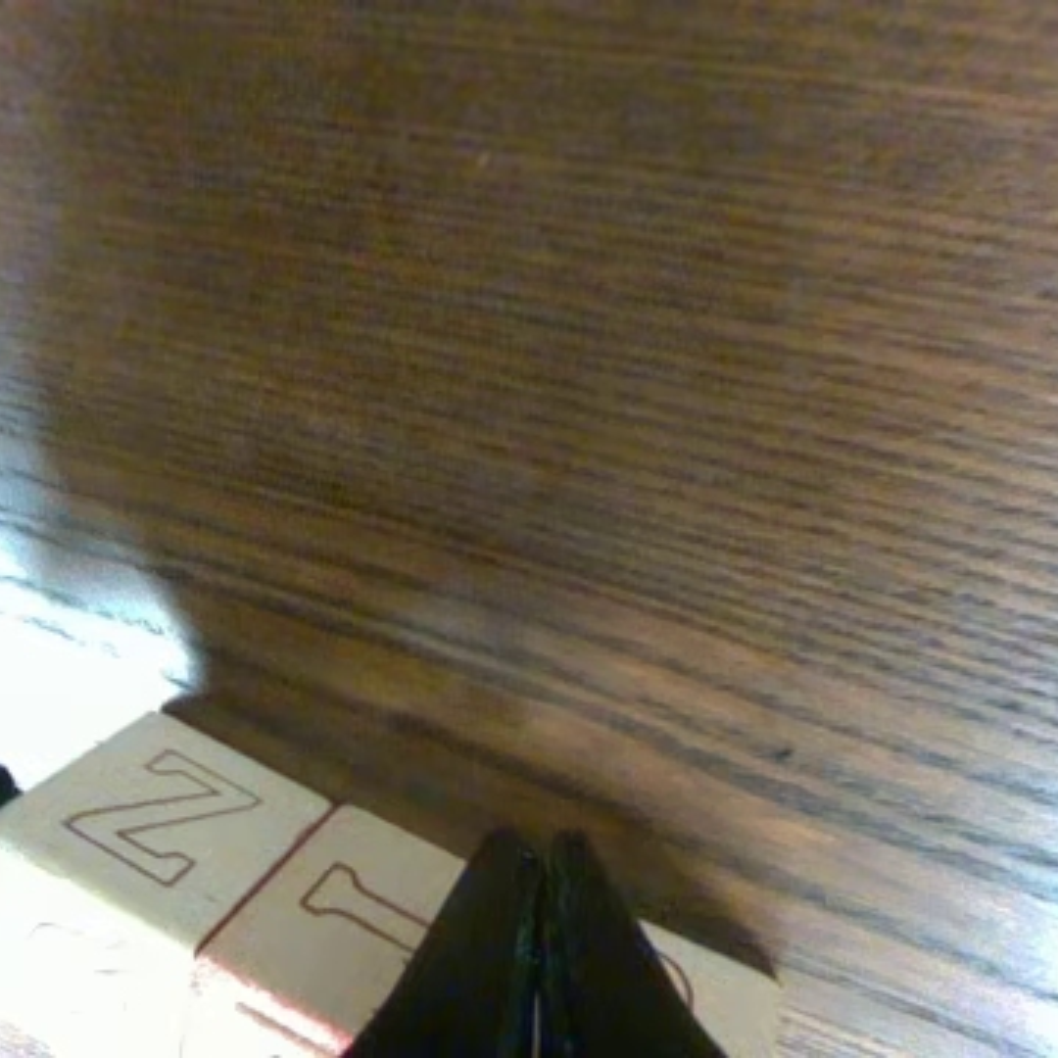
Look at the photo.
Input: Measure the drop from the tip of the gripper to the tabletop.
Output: Around 0.021 m.
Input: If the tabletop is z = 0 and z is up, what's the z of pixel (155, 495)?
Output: Around 0.000 m.
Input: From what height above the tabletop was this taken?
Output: Around 0.097 m.
